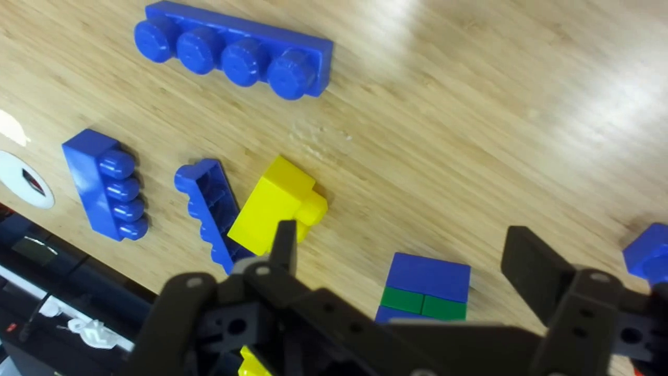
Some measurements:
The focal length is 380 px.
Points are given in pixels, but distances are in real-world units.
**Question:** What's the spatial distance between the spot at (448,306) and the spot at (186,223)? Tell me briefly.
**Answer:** Approximately 296 mm.

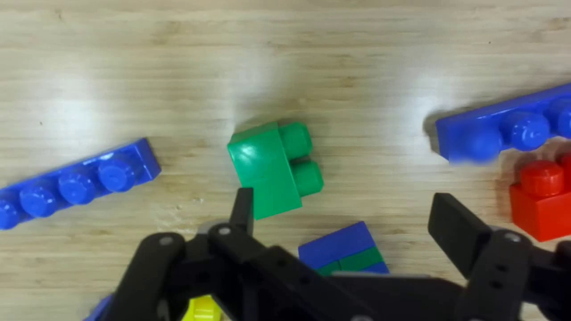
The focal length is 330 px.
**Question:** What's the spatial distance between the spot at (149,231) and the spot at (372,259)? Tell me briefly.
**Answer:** Approximately 191 mm.

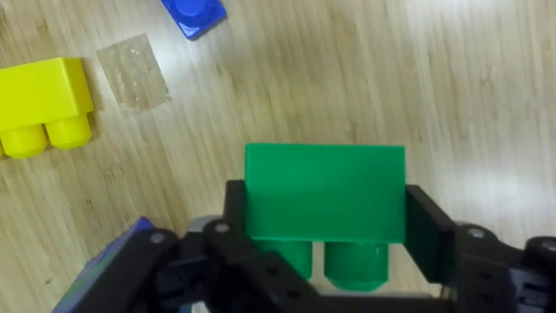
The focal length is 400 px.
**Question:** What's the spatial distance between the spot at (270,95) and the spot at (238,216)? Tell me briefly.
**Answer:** Approximately 174 mm.

